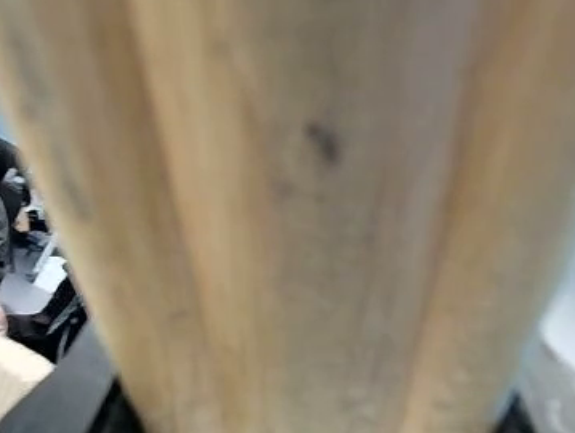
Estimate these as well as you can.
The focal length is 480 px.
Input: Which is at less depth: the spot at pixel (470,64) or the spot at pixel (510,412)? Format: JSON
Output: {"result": "spot at pixel (470,64)"}
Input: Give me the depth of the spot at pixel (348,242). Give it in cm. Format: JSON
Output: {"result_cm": 4.4}
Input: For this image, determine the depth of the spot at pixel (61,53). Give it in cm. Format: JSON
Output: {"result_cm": 4.0}
